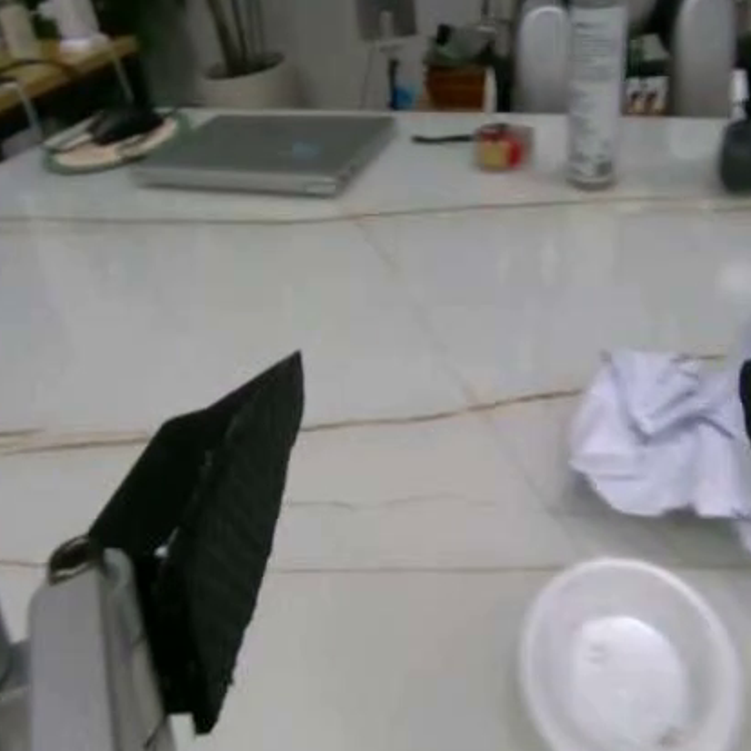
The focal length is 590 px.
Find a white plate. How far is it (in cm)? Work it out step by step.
Pixel: (630, 664)
Edges: (519, 663), (739, 663)
Span in the image = 739 - 519 = 220 px
Physical span ≈ 9.8 cm
Depth = focal length * physical span / span in the image = 590 * 9.8 / 220 = 26.3 cm
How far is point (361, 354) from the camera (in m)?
0.47
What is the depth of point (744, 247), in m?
0.53
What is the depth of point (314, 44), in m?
2.63
